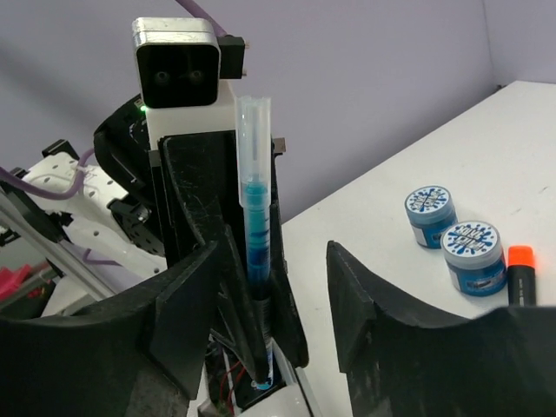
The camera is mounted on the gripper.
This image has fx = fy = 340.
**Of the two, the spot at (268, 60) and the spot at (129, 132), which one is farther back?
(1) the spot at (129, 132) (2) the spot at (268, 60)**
(2)

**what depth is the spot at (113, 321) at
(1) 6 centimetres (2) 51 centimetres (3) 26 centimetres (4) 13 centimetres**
(1)

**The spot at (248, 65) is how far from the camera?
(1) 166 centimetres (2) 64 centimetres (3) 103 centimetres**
(2)

